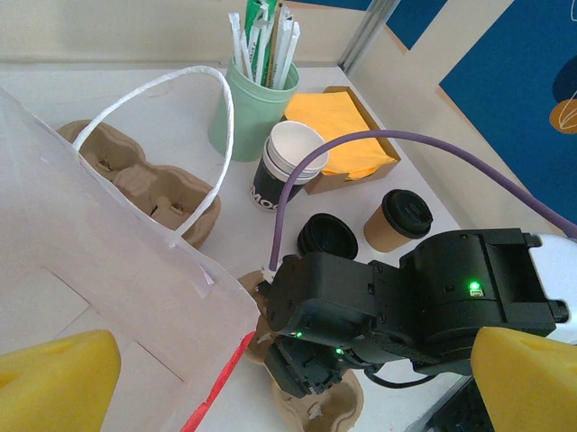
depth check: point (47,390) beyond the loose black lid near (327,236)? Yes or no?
No.
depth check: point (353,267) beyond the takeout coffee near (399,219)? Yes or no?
No.
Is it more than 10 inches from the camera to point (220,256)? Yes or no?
Yes.
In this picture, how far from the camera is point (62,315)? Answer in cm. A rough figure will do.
Around 38 centimeters.
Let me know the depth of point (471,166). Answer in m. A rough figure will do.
Around 0.78 meters.
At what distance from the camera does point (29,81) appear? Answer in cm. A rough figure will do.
Around 52 centimeters.
